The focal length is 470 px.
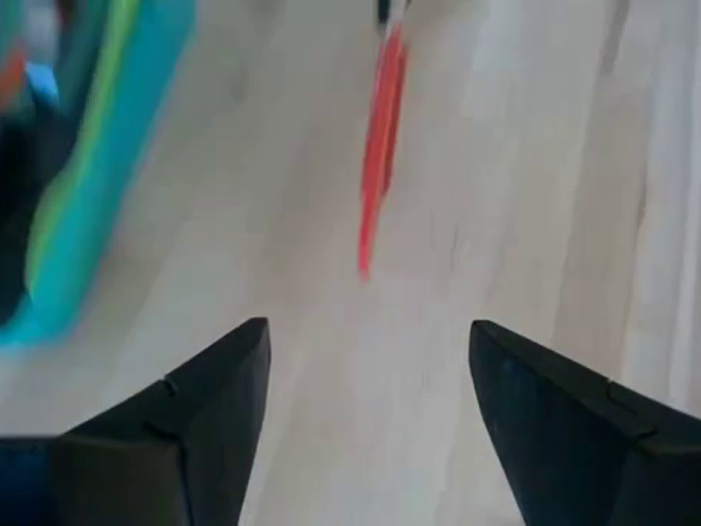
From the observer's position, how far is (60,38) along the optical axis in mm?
251

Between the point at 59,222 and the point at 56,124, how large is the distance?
0.258 feet

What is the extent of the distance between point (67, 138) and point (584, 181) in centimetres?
33.0

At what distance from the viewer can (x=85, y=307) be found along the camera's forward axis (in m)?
0.250

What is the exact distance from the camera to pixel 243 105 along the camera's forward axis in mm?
303

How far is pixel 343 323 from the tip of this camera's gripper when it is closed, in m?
0.167

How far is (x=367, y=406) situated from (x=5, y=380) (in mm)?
190

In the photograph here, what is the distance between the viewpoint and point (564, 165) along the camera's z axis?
1.102ft

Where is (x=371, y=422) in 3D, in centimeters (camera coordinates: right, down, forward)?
(1.1, 8.9, 26.3)

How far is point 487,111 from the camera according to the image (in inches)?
13.26

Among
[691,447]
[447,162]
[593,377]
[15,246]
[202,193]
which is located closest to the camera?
[691,447]

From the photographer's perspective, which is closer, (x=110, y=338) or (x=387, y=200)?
(x=110, y=338)

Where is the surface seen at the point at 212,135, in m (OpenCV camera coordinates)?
(-0.087, -0.080, 0.293)

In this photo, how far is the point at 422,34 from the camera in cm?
34.6

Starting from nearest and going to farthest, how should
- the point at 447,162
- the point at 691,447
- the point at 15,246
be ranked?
the point at 691,447, the point at 15,246, the point at 447,162

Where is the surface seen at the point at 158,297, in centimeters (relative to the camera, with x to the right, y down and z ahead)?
(-10.7, 1.9, 26.0)

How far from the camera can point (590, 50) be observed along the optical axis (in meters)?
0.371

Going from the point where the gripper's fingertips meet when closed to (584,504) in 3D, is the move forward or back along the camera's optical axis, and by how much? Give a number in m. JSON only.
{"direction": "back", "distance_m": 0.041}

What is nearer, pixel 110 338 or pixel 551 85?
pixel 110 338

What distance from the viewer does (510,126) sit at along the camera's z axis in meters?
0.337

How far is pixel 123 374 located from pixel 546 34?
1.245 feet

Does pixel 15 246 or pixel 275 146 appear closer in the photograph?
pixel 15 246

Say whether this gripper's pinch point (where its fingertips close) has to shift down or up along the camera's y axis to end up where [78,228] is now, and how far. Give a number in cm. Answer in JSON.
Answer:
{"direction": "up", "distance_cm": 3.4}

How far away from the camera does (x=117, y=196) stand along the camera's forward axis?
0.259 m

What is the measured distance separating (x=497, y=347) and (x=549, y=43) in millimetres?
352

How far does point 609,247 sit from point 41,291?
33.7 centimetres

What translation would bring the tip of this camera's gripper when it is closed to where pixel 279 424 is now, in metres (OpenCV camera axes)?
(-0.044, 0.069, 0.144)
